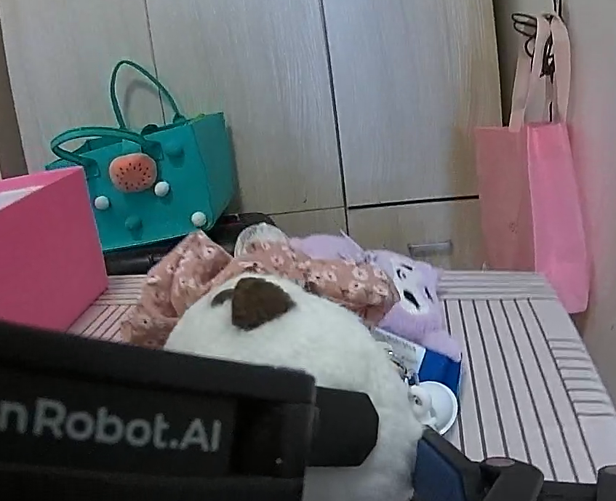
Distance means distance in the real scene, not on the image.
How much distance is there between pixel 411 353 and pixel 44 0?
3.765 feet

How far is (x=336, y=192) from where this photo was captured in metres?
1.147

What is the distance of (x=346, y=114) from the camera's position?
1.093m

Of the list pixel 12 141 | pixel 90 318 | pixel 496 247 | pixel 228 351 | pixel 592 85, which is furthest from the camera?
pixel 12 141

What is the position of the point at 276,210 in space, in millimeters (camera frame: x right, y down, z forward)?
(-66, -86, 1162)

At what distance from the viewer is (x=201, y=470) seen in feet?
0.206

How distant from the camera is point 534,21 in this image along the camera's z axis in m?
0.702

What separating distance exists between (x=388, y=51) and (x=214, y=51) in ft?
1.144

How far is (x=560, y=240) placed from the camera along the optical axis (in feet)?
2.200

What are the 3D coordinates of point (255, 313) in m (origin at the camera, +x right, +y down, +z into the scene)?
(-0.013, 0.016, 0.134)

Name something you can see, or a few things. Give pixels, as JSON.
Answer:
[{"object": "lilac plush", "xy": [406, 285]}]

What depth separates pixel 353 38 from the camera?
40.89 inches

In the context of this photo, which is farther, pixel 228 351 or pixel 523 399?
pixel 523 399

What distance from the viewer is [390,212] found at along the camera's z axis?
1.160 m

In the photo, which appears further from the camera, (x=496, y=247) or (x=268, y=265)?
(x=496, y=247)

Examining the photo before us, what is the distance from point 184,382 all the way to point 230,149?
42.65 inches

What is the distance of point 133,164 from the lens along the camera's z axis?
905 millimetres

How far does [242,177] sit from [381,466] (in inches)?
41.07
